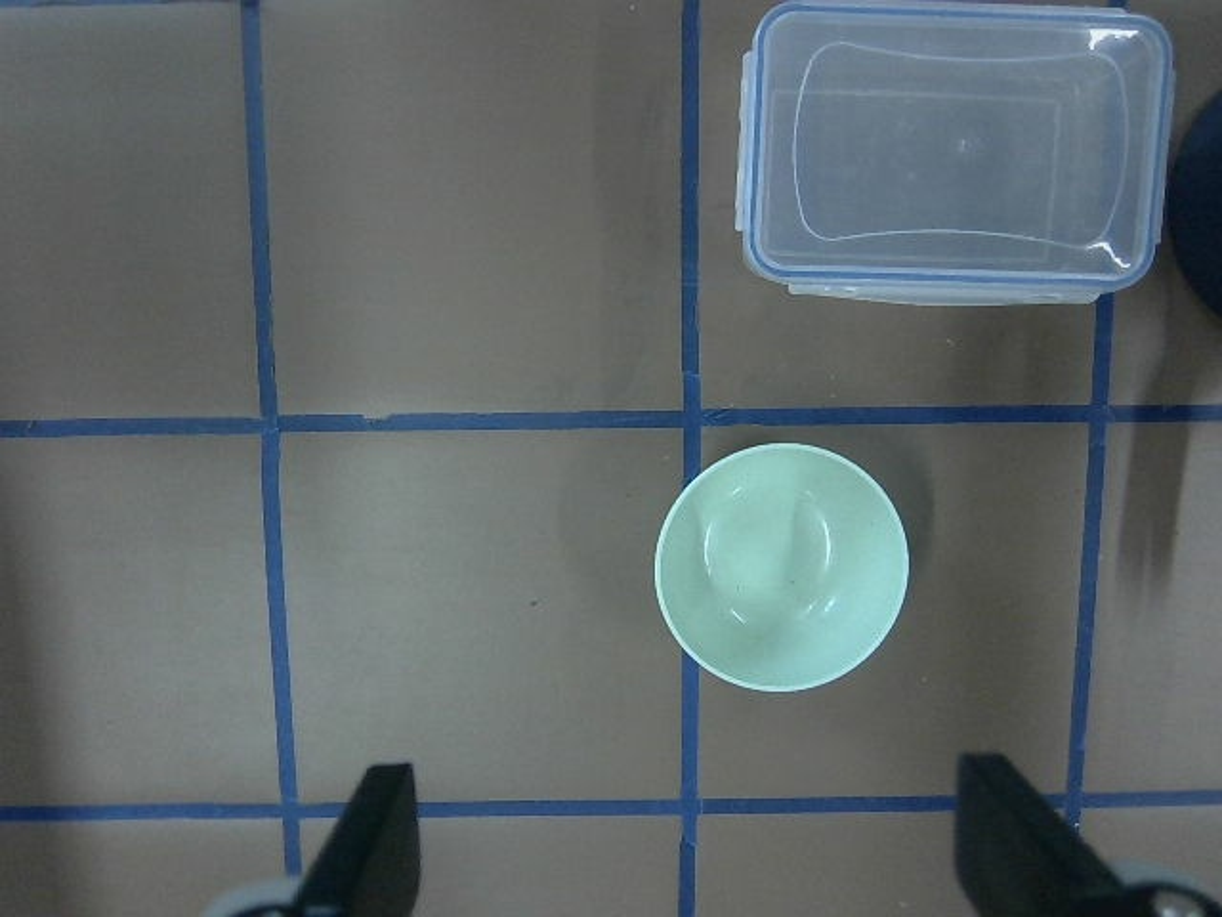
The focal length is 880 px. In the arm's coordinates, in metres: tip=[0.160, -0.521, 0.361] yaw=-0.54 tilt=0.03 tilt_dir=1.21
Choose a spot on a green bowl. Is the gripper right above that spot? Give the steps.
Green bowl: pixel (783, 549)
Going straight down, the gripper lands at: (641, 519)
Offset right in the image ≈ 0.084 m
Offset up in the image ≈ -0.017 m
Image right, in the arm's axes = (cos(yaw), sin(yaw)) = (cos(-0.54), sin(-0.54)) = (0.858, -0.514)
Image up, in the arm's axes = (-sin(yaw), cos(yaw)) = (0.514, 0.858)
Move = offset right × image right + offset up × image up = 0.084 × (0.858, -0.514) + (-0.017) × (0.514, 0.858) = (0.063, -0.058) m
Target = tip + move = (0.160, -0.521) + (0.063, -0.058) = (0.223, -0.579) m
Length of the move = √(0.063² + (-0.058)²) = 0.086 m
Lined up (within 0.02 m)? 0.086 ≥ 0.02, so no
